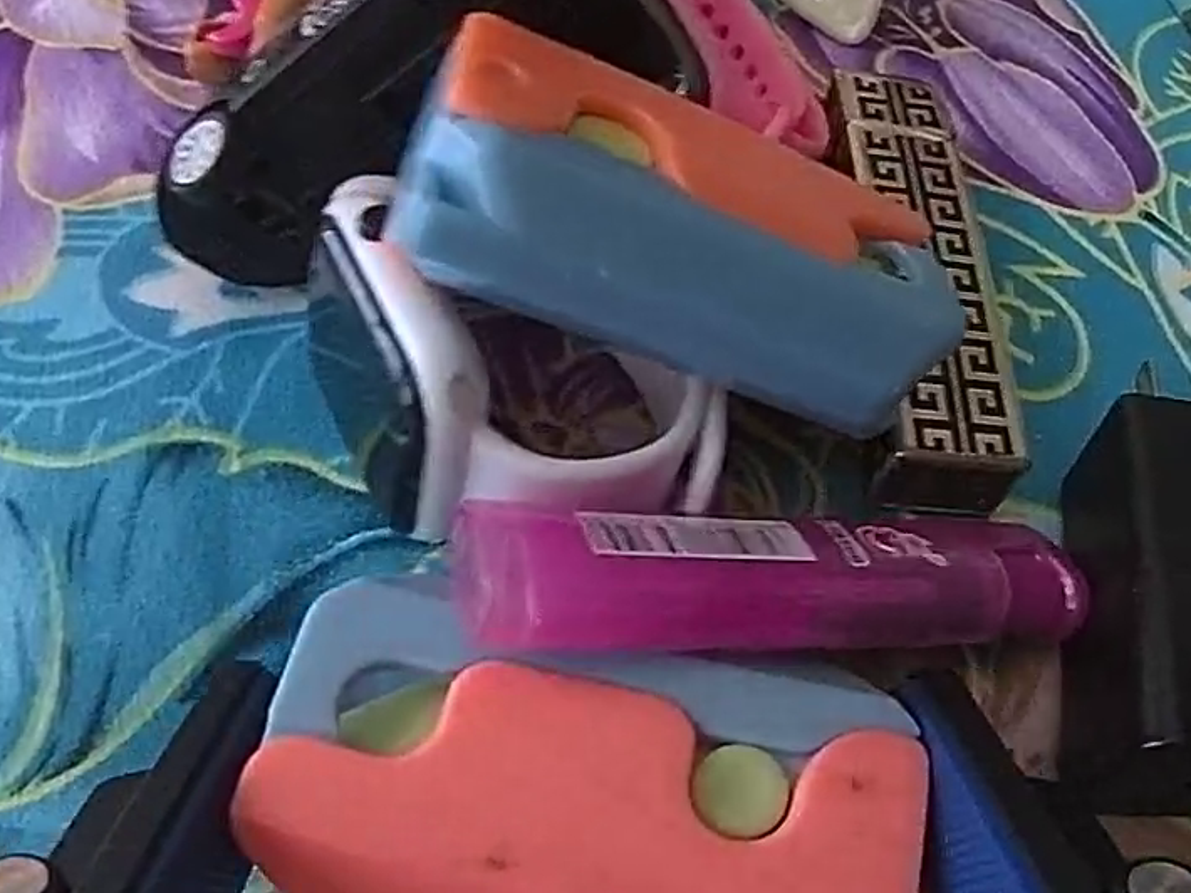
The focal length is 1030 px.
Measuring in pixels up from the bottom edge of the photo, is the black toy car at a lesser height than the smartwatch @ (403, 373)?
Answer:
No
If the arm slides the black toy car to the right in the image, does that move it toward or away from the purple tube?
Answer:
Toward
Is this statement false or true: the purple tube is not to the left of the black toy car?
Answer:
True
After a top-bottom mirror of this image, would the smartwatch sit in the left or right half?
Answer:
Left
